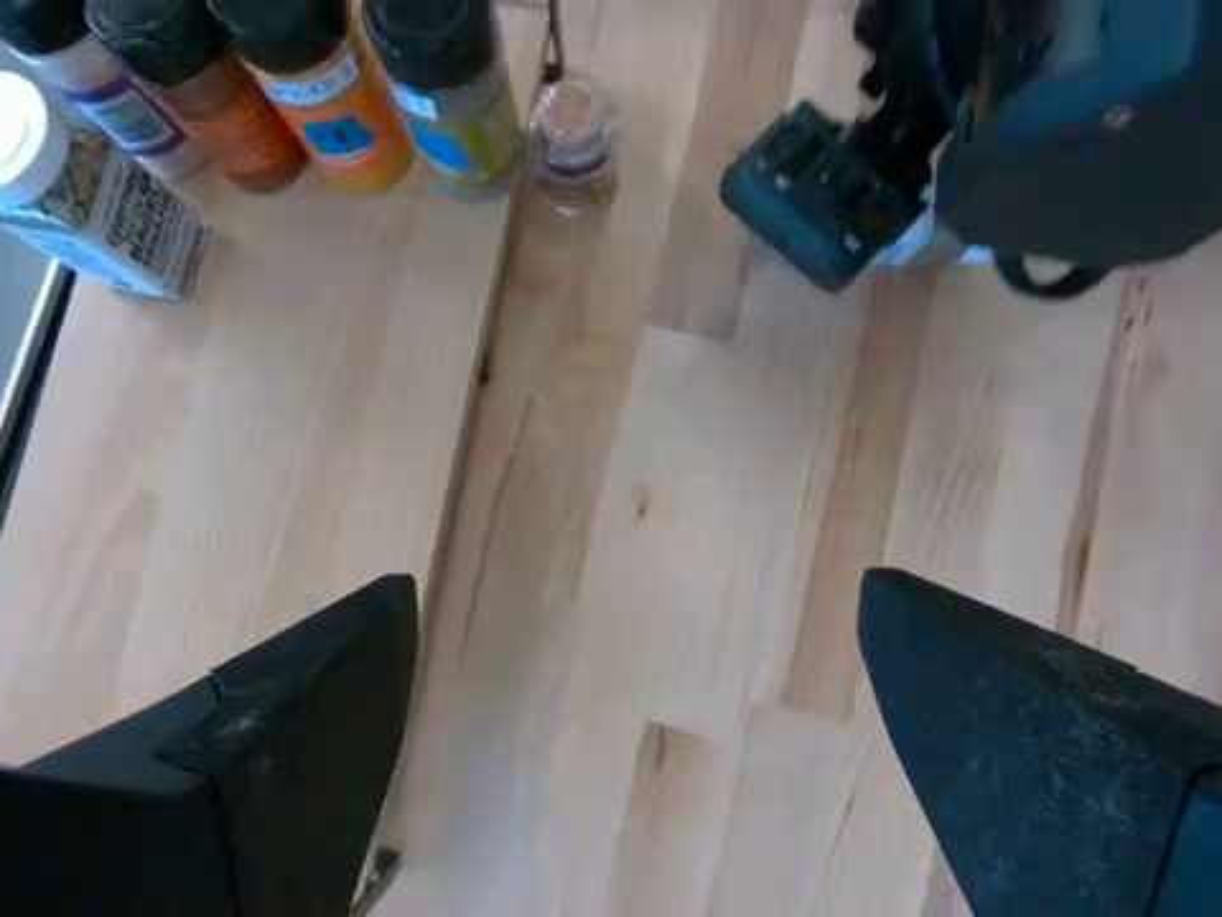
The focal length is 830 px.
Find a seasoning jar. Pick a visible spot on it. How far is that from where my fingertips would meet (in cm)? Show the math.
Where the fingertips would meet: at (632, 609), depth ≈ 11.0 cm
Seasoning jar: at (456, 113), depth ≈ 30.3 cm
Forward = object depth − fingertip depth = 30.3 − 11.0 = 19.3 cm
Right of the fingertips ≈ -4.7 cm
Down from the fingertips ≈ -14.9 cm
Straight-line distance = √(forward² + right² + down²) = √(19.3² + (-4.7)² + (-14.9)²) = 24.8 cm
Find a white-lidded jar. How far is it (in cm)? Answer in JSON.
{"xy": [49, 179], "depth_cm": 28.2}
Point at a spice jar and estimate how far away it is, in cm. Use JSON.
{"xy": [299, 47], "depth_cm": 27.9}
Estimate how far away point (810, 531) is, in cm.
37.9
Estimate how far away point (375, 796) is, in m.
0.092
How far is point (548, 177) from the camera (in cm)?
38.2
